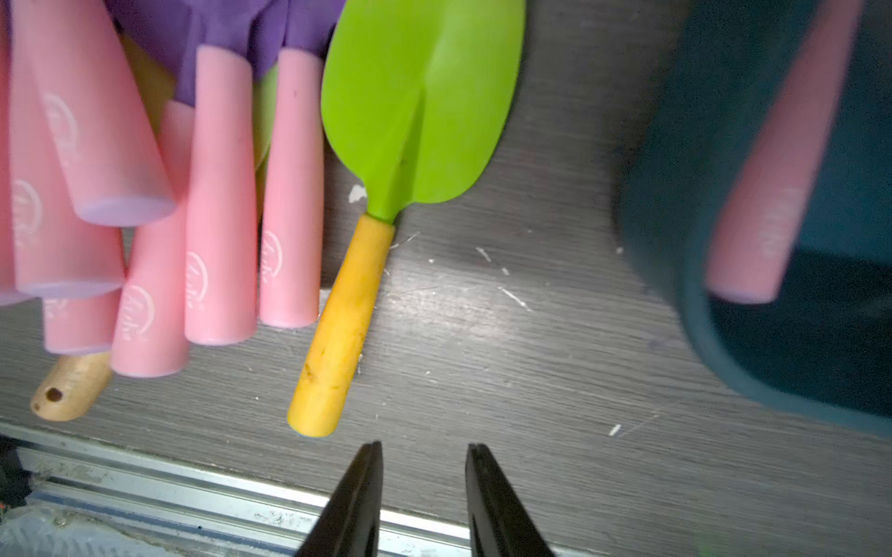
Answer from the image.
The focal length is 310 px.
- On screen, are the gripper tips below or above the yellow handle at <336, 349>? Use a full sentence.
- The gripper tips appear below the yellow handle at <336, 349> in the frame.
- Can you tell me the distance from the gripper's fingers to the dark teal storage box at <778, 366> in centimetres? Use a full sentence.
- Measured at the fingertips, my distance to the dark teal storage box at <778, 366> is 11.3 cm.
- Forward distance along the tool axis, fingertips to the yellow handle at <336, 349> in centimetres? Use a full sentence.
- For the fingertips to be even with the yellow handle at <336, 349>, the arm must advance 4.9 cm.
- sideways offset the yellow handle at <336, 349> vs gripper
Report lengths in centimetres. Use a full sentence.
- With respect to the gripper tips, the lateral displacement of the yellow handle at <336, 349> is 4.3 cm left.
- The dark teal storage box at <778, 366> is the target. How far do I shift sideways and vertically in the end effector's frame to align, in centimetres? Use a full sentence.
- It's 11.0 cm right and 2.1 cm up in the gripper's frame.
